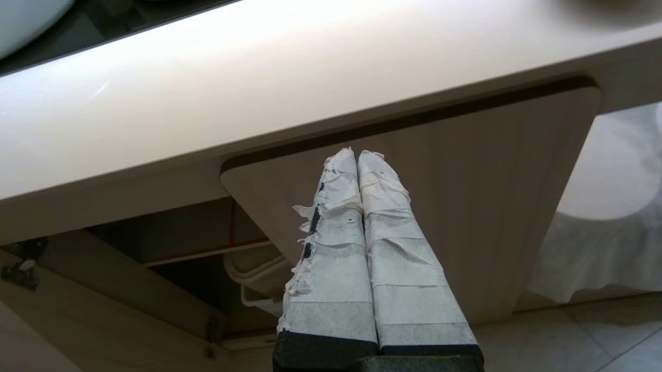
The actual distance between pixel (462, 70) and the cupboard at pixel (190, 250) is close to 71.1 cm.
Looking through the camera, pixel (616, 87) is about 39.5 cm away.
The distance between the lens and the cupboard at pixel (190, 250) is 87.0 cm.
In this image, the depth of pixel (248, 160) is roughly 42.0 cm.
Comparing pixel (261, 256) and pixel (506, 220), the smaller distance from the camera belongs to pixel (506, 220).
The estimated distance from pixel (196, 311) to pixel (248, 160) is 77.9 cm.
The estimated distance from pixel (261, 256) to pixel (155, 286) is 26.2 cm.
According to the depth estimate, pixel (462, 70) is 37.2 cm from the camera.
